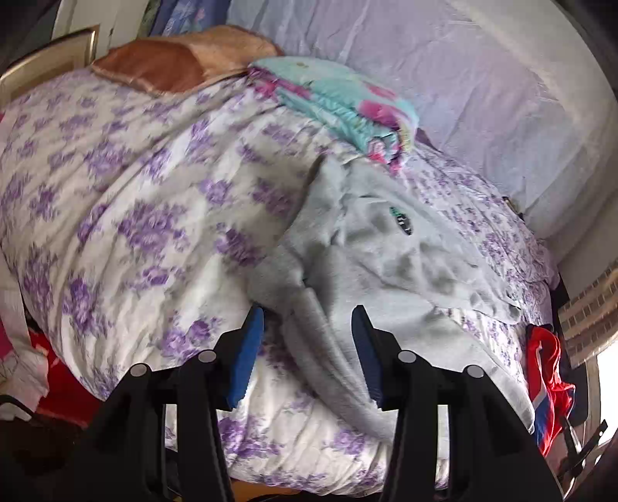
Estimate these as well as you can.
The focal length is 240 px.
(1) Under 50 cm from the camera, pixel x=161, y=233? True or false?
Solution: True
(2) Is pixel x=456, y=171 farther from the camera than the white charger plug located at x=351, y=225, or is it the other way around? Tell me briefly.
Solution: No white charger plug in view, so I can't say.
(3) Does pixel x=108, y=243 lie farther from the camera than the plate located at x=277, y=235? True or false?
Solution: The camera can't see the plate from here.
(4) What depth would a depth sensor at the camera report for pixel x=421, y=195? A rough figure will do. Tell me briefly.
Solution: Roughly 53 cm from the viewpoint.
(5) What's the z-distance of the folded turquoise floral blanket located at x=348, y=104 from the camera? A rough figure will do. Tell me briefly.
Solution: That's 45 cm.
